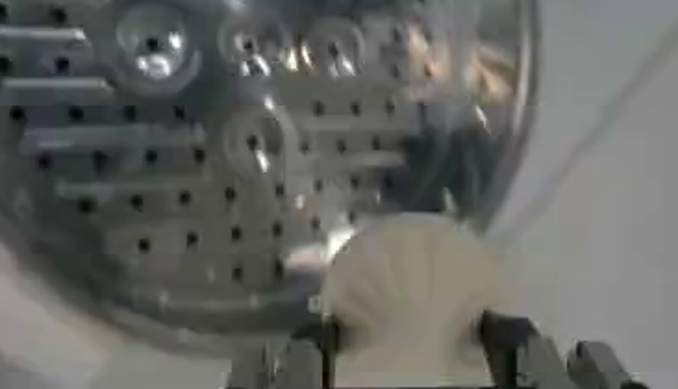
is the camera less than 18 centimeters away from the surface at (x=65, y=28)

No.

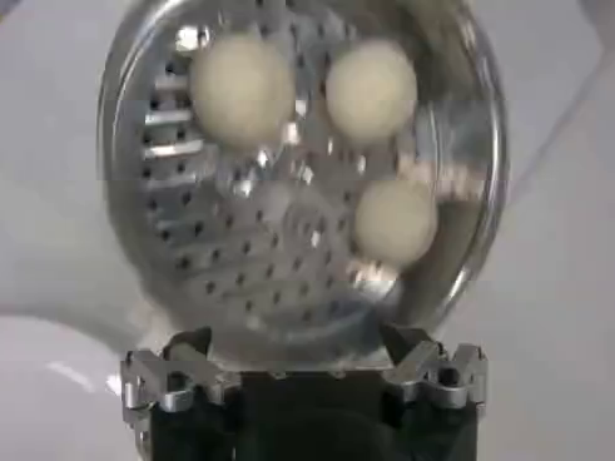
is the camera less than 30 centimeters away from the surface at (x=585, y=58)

No.

